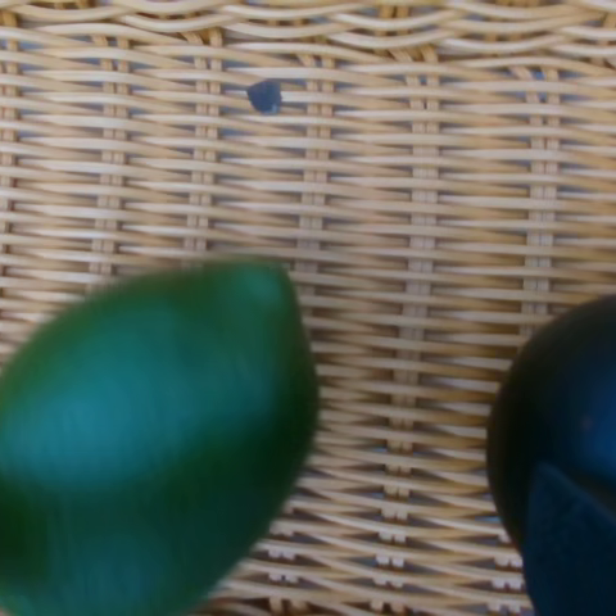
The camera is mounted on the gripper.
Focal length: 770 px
Which word, right or left, makes 'the dark green mangosteen located at (557, 424) is not to the ___ of the gripper' false from the camera's view?
Right
Which direction, left or right, in the image should the green lime located at (137, 436) be carried to place it onto the dark green mangosteen located at (557, 424)?
Right
Panning which way, right or left, would be sensible if you want the green lime located at (137, 436) centred in the shot?
Left
